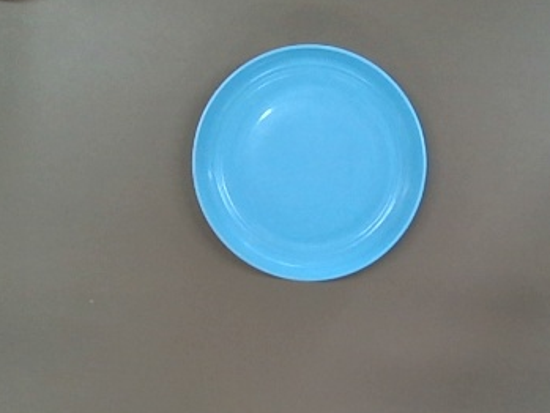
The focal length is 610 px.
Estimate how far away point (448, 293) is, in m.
0.57
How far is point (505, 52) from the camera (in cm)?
52.4
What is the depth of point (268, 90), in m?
0.52
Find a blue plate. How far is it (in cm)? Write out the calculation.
Pixel: (309, 155)
Opposite edges: (193, 163), (426, 163)
Size in pixels = 426 − 193 = 233 px
Physical size ≈ 20.1 cm
Depth = focal length × physical size / size in pixels = 610 × 20.1 / 233 = 52.6 cm
